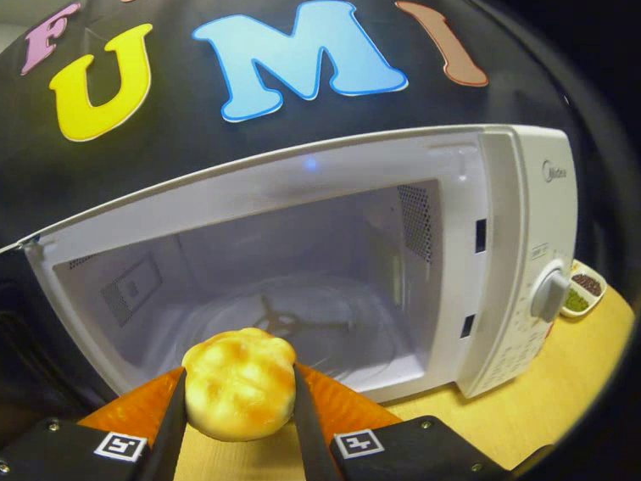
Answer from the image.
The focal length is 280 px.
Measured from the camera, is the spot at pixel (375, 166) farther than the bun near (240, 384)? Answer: yes
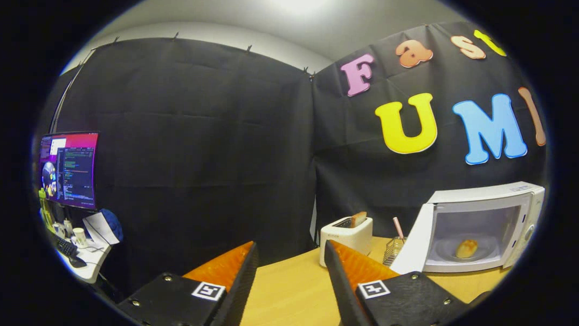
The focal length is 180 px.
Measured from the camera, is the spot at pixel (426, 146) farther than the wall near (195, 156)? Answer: no
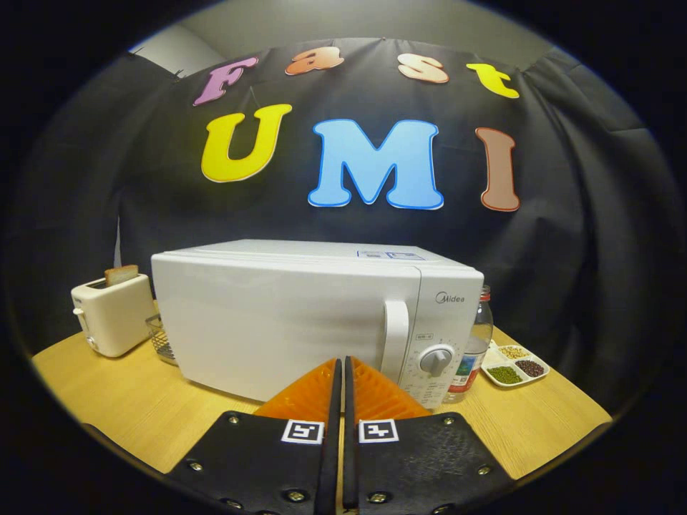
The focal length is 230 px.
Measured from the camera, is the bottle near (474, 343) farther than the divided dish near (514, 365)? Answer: no
